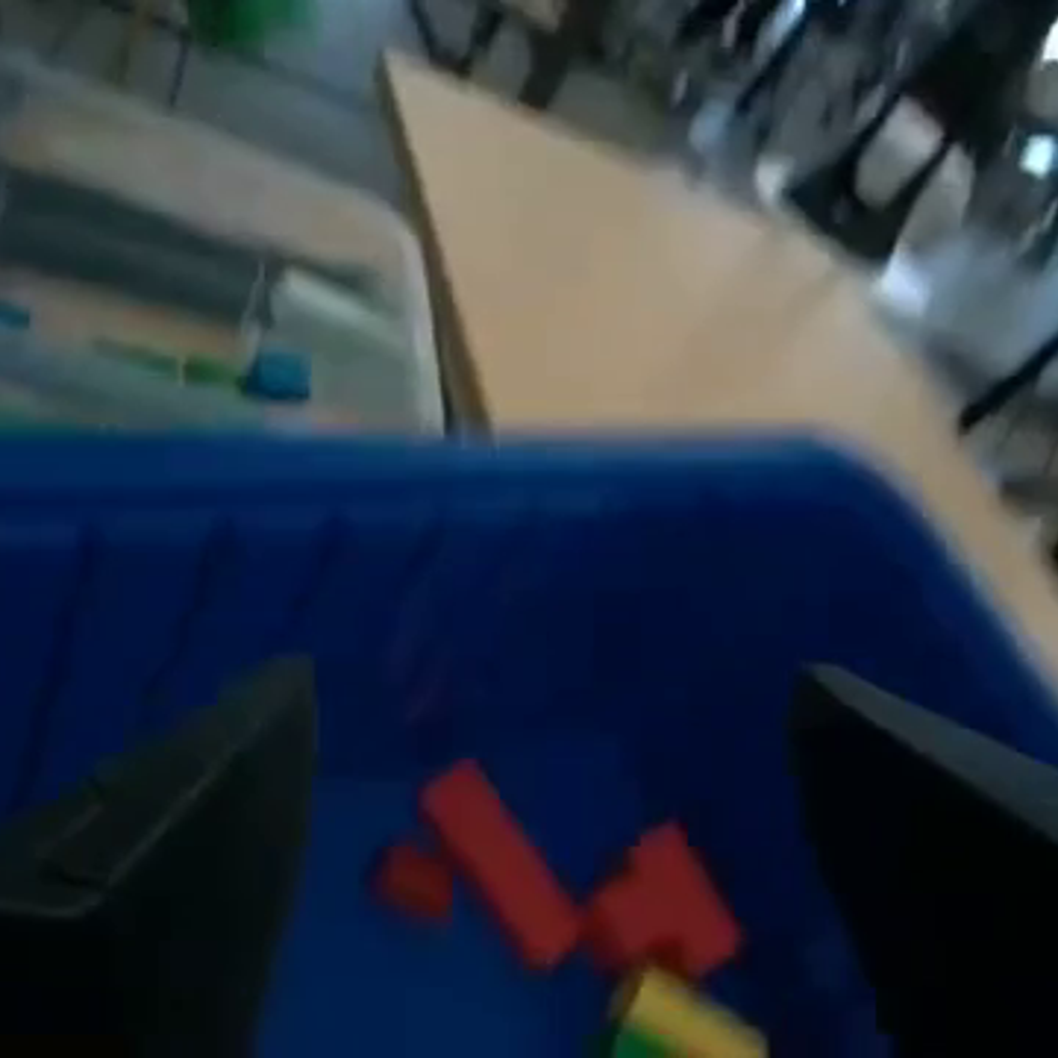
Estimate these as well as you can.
If the robot collected items in top-down order as shown in the photo, which of the yellow block seen at [665, 1009] or the flat-faced red plastic block seen at [489, 847] would be collected later? the yellow block
Moving the yellow block seen at [665, 1009] only sideways to close the gap with the flat-faced red plastic block seen at [489, 847], does it go left or right? left
Exchanging the yellow block seen at [665, 1009] with the flat-faced red plastic block seen at [489, 847], does the yellow block seen at [665, 1009] travel toward the image's left or right side? left
In a NumPy image array indexed as img[row, col] with row 0 at the top, is the row index of the flat-faced red plastic block seen at [489, 847] larger than that of the yellow block seen at [665, 1009]? no
